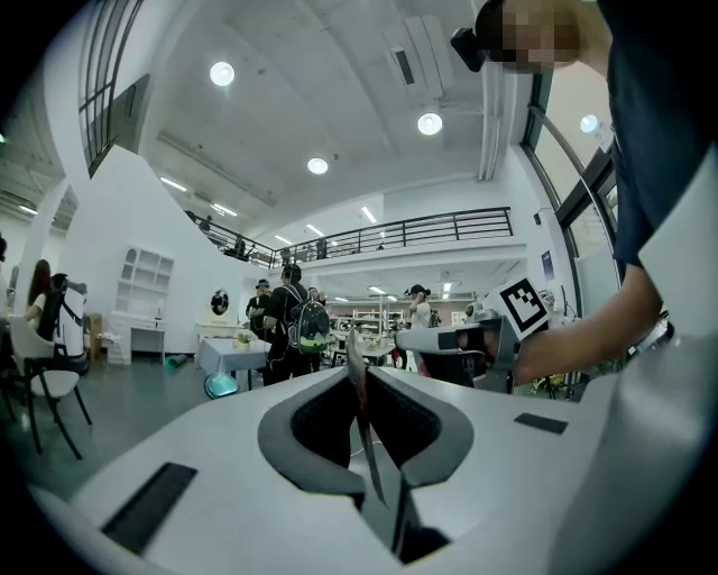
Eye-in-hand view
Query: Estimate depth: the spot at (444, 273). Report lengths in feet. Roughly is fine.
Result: 18
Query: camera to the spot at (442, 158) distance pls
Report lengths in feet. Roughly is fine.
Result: 15
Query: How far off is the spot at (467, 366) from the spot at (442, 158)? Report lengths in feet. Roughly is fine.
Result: 21
